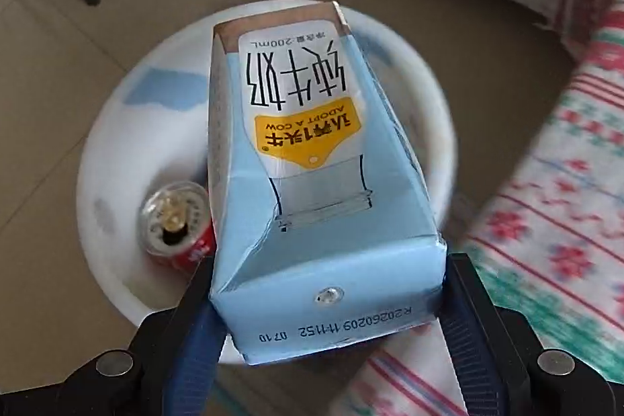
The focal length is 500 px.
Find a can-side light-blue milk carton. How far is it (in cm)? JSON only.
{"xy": [328, 245], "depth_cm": 8.4}
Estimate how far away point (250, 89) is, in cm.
10.4
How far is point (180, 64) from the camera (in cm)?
26.9
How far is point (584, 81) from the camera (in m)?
0.199
